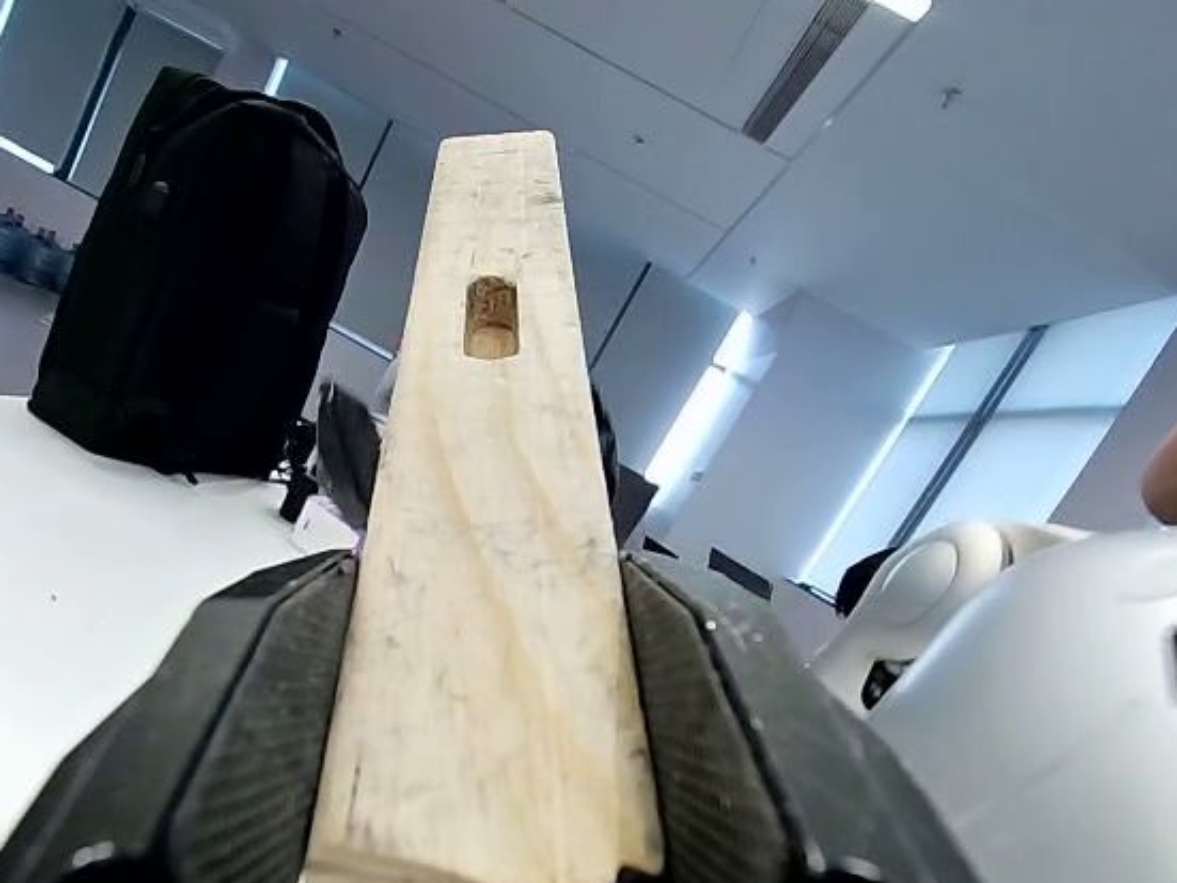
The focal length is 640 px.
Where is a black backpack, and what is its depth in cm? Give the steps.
Pixel: (178, 364)
Edges: (144, 462), (270, 99)
Apparent span = √((270 - 144)² + (462 - 99)²) = 384 px
True span ≈ 40.2 cm
Distance = focal length · true span / apparent span = 640 · 40.2 / 384 = 67.0 cm
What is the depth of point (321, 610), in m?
0.080
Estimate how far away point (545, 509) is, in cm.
10.1
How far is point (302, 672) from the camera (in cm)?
7.4
